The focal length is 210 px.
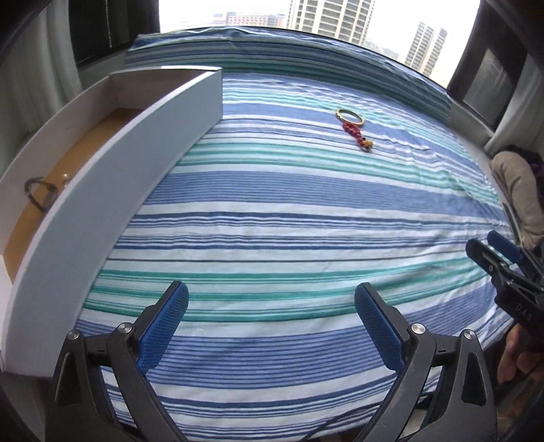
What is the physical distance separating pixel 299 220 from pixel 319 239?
33mm

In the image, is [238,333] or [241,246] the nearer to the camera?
[238,333]

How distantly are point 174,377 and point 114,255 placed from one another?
15.0 centimetres

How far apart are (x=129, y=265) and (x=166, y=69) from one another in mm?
323

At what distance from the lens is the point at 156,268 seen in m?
0.20

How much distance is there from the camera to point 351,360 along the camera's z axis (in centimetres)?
16.7

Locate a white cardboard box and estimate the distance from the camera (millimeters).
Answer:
[112, 163], 157 millimeters

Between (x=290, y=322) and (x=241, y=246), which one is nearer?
(x=290, y=322)

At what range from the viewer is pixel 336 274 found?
215mm

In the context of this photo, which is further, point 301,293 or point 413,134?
point 413,134

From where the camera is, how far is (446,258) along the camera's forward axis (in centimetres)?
24.1

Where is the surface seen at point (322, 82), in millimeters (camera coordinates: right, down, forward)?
(154, -420, 501)

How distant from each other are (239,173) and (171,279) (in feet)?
0.53

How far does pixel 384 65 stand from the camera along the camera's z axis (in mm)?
459

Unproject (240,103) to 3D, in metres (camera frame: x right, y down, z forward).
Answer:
(-0.062, -0.248, 0.376)

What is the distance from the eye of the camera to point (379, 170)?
31.7 centimetres

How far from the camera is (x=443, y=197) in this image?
314mm

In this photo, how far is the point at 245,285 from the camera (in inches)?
7.83
